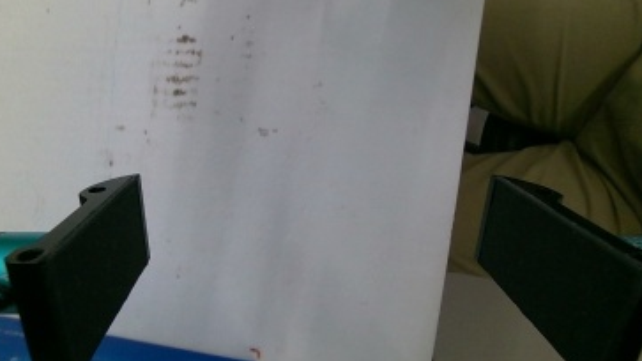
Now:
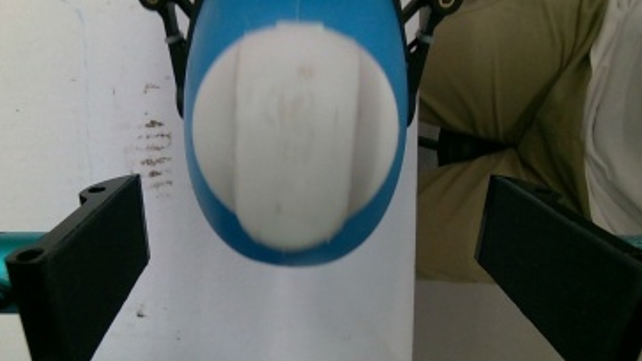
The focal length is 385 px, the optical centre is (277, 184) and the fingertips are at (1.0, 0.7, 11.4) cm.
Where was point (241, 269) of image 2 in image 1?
[256, 208]
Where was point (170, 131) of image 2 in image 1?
[201, 49]
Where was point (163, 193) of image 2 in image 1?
[185, 114]
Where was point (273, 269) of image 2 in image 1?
[290, 215]
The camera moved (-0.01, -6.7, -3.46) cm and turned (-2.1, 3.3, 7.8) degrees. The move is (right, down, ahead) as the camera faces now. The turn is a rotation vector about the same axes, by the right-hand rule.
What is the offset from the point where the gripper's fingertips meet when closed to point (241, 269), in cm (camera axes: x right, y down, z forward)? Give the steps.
In image 1: (256, 208)
Lens distortion: small
Corrected for the turn = (256, 208) rotated by (2.1, -3.3, -7.8) degrees = (236, 198)
Shift in y = 198 - 269 = -71 px
Pixels from centre = 198 - 184 = 14 px
Depth = (focal length × move down - pixels from centre × move ahead) / shift = (385 × (-6.7) - 14 × (-3.46)) / (-71) = (-2579.5 - (-48.44)) / (-71) = -2531.06 / (-71) = 35.6 cm
Right of the camera = (x - centre x) × depth / focal length = (241 - 277) × 35.6 / 385 = -3.3 cm
Down from the camera = (y - centre y) × depth / focal length = (269 - 184) × 35.6 / 385 = 7.9 cm
From the fingertips = (right, down, depth) - fingertips = (-3.3, 7.9, 35.6) - (1.0, 0.7, 11.4) = (-4.3, 7.2, 24.2) cm
If I closed now, would that point be between the fingertips? no
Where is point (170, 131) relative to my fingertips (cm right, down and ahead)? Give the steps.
In image 1: (201, 49)
Lens distortion: small
Corrected for the turn = (201, 49) rotated by (2.1, -3.3, -7.8) degrees = (157, 44)
Shift in y = 44 - 131 = -87 px
Pixels from centre = 44 - 184 = -140 px
Depth = (focal length × move down - pixels from centre × move ahead) / shift = (385 × (-6.7) - (-140) × (-3.46)) / (-87) = (-2579.5 - 484.4) / (-87) = -3063.9 / (-87) = 35.2 cm
Right of the camera = (x - centre x) × depth / focal length = (170 - 277) × 35.2 / 385 = -9.8 cm
Down from the camera = (y - centre y) × depth / focal length = (131 - 184) × 35.2 / 385 = -4.8 cm
From the fingertips = (right, down, depth) - fingertips = (-9.8, -4.8, 35.2) - (1.0, 0.7, 11.4) = (-10.8, -5.5, 23.8) cm
If I closed now, would that point be between the fingertips? no
